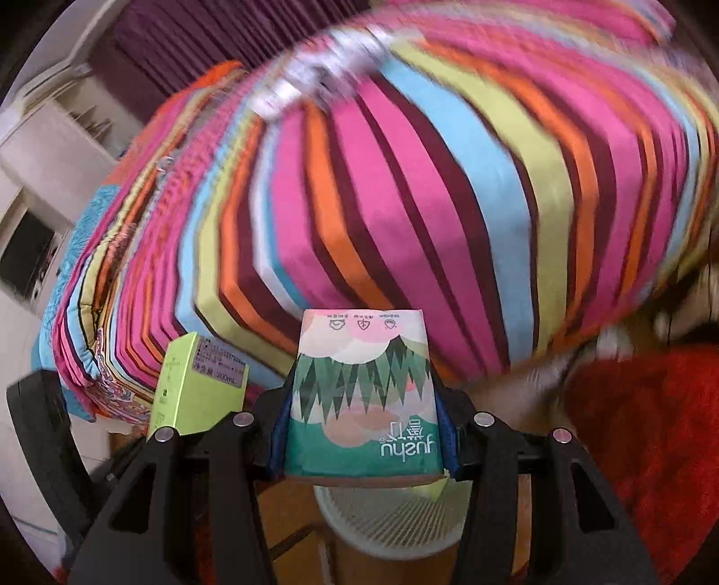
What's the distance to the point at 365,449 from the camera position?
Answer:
7.8 cm or so.
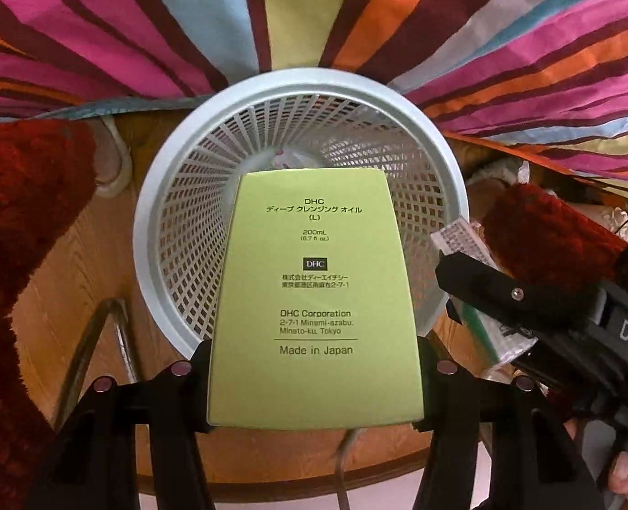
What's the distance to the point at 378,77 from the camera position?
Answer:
15.0 cm or so.
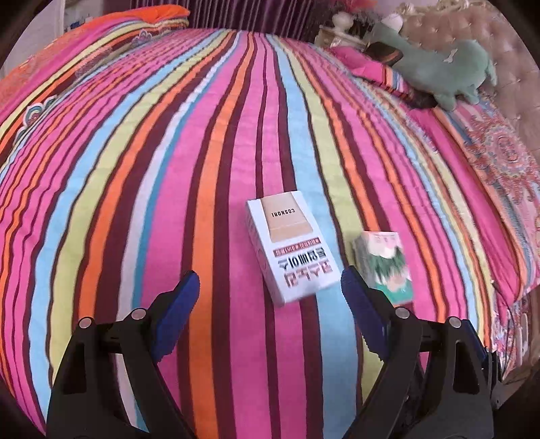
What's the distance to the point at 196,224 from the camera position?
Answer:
16.6 cm or so.
